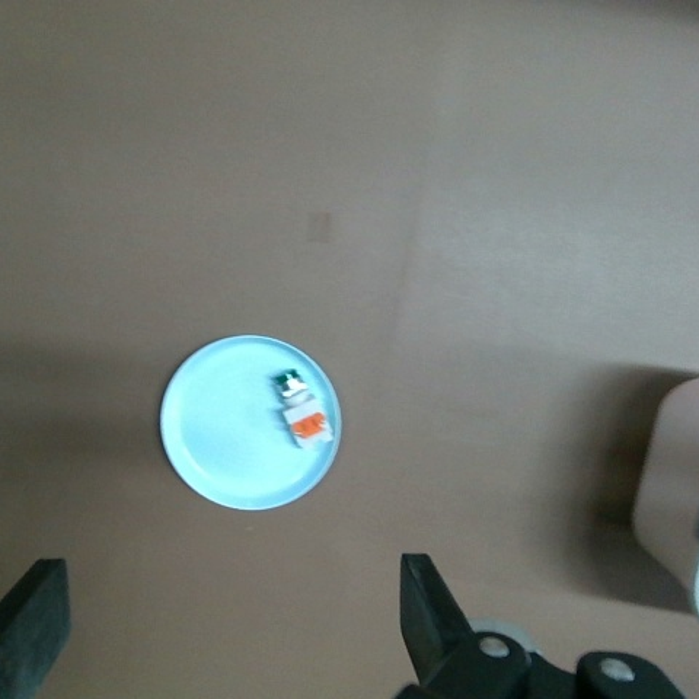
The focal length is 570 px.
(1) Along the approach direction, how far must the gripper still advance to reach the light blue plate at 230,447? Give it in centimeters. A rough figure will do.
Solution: 43 centimeters.
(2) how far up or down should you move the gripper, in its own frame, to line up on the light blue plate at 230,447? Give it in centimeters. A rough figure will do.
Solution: 7 centimeters down.
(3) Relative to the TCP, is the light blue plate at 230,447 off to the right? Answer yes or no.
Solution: No.
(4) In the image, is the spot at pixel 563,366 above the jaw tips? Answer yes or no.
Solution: Yes.
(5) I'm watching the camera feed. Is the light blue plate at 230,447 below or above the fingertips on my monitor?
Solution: Above.
